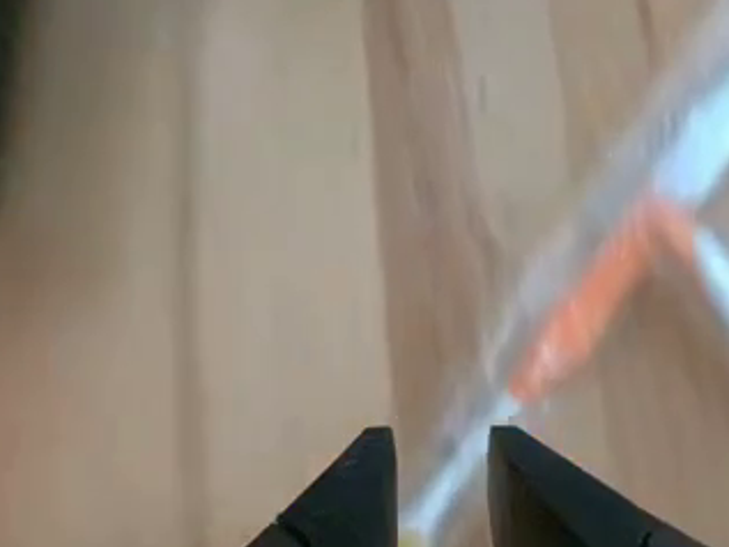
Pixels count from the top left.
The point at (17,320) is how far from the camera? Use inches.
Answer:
6.5 in
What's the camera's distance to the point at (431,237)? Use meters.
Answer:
0.175 m
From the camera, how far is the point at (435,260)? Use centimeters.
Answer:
17.4 cm
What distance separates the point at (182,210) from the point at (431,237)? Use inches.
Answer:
2.3 in
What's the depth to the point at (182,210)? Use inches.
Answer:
6.9 in
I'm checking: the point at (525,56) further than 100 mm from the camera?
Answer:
Yes
